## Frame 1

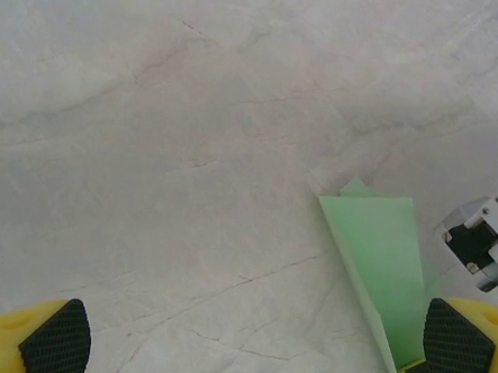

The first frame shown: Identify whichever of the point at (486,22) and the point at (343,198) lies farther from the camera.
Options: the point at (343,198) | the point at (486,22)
the point at (486,22)
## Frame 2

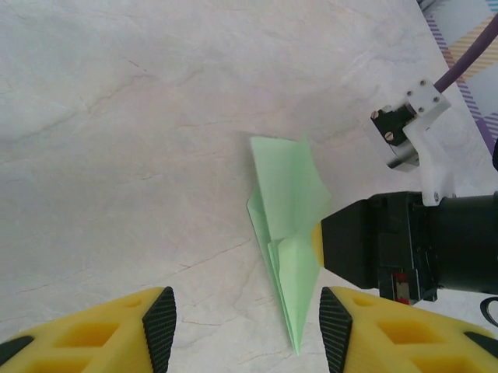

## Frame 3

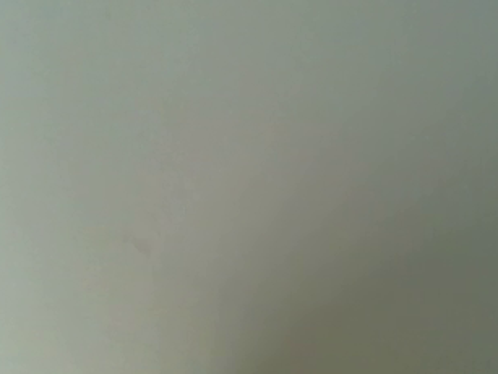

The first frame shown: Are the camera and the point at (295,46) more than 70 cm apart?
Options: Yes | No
No
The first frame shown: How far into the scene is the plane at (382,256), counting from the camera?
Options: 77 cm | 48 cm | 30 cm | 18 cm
30 cm
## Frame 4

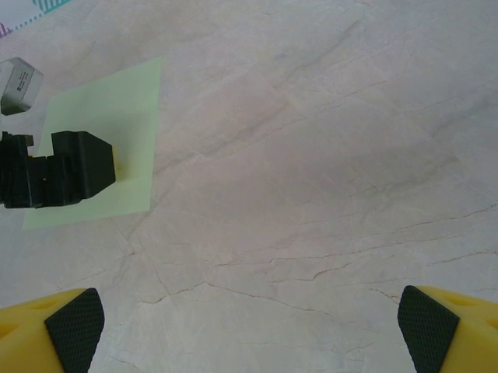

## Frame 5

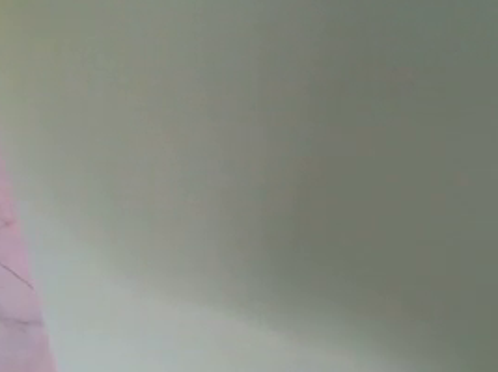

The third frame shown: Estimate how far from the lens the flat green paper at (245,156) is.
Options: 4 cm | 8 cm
8 cm
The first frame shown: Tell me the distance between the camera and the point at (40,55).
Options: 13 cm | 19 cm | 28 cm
28 cm
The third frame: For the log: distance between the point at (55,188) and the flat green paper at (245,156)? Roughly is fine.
3 cm
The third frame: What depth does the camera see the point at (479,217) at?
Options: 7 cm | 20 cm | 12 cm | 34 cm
7 cm
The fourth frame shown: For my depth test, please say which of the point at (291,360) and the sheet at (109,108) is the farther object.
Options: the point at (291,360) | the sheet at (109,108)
the sheet at (109,108)
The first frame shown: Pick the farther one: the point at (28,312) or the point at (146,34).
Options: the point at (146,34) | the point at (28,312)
the point at (146,34)
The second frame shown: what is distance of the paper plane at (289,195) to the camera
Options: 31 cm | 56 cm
31 cm
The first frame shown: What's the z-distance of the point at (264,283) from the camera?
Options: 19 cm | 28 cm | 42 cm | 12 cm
28 cm
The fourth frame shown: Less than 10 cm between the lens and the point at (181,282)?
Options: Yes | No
No
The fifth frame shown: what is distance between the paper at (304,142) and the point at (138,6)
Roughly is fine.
3 cm
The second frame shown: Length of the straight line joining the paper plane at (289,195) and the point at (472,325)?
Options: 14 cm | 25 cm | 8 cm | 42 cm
25 cm
